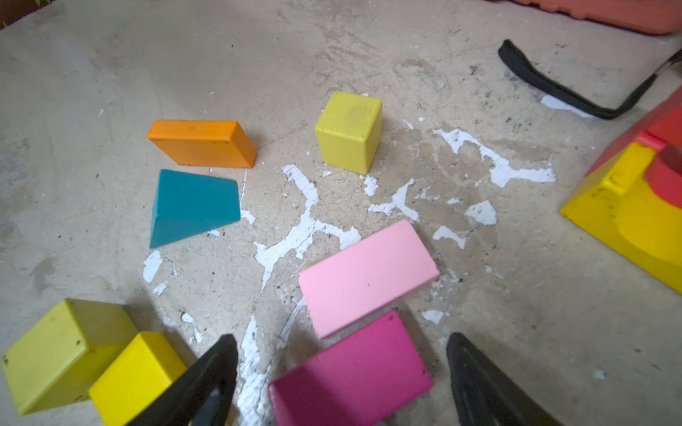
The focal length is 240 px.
### If one sentence says the teal wedge is not left of centre and another says the teal wedge is not right of centre, which sentence is correct, the second or the first?
the second

### If the pink block located at (365,276) were in the middle of the frame, which direction, right or left, would the camera turn to put the teal wedge there instead?
left

### When pixel columns are numbered from the left, which object has the smaller column index, the orange bar or the pink block located at (365,276)?
the orange bar

### Reading the photo row by row from the bottom, which of the pink block located at (365,276) or the teal wedge would you reach first?
the pink block

